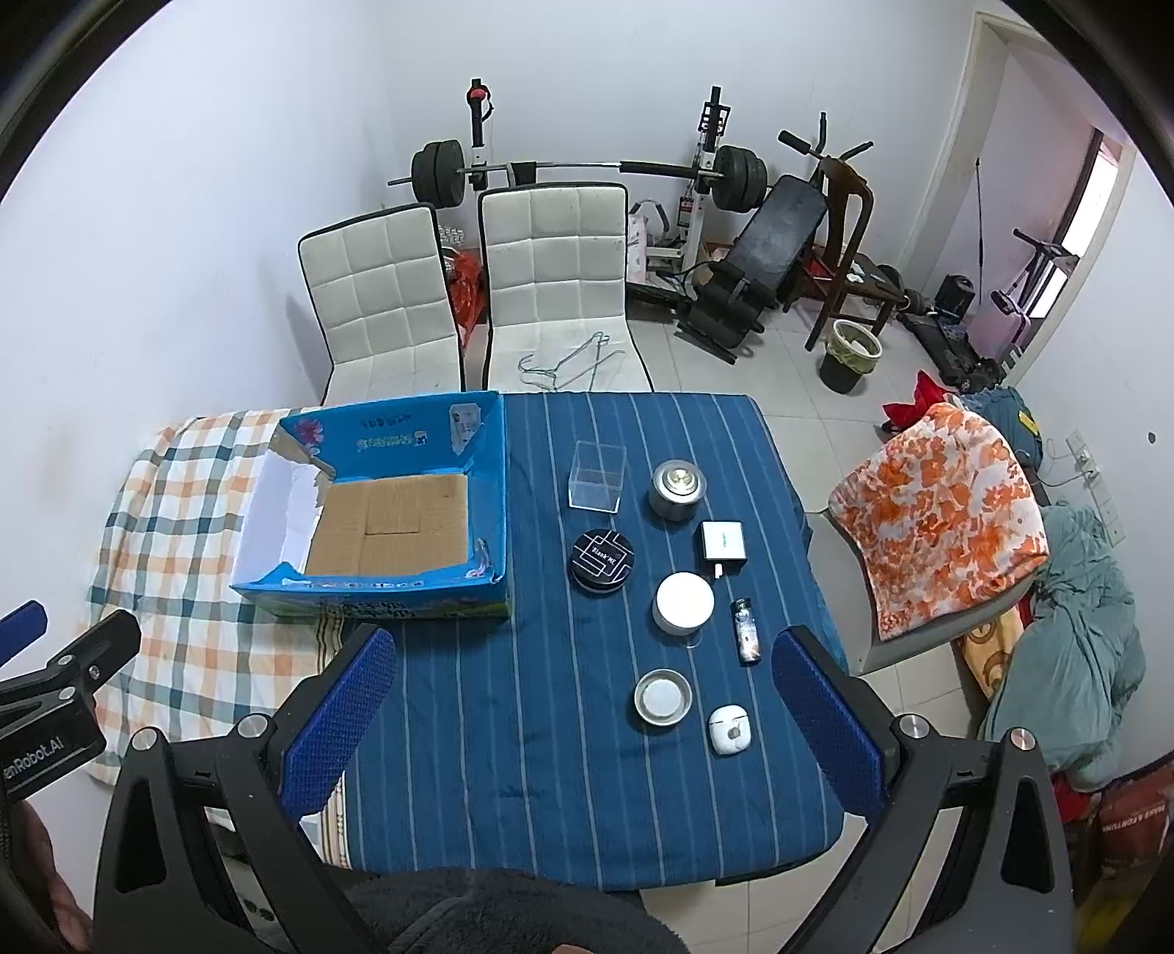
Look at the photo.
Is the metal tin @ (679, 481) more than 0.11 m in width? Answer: No
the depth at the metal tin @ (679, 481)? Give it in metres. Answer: 0.563
